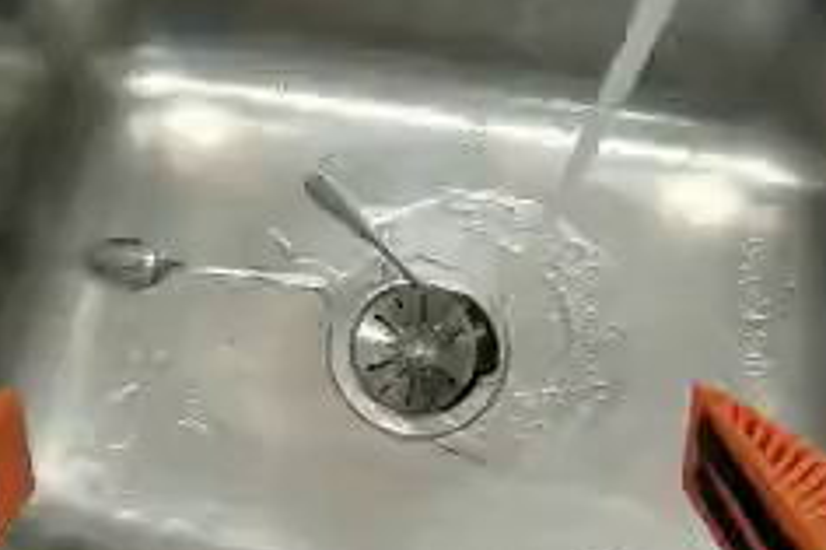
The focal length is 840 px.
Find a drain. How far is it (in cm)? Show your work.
Location: (425, 348)
Endpoints: (334, 359), (502, 359)
Size in the image = 502 - 334 = 168 px
True size ≈ 10.7 cm
Distance = focal length · true size / size in the image = 840 · 10.7 / 168 = 53.5 cm
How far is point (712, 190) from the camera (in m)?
0.541
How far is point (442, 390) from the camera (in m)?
0.525
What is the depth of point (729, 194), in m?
0.539
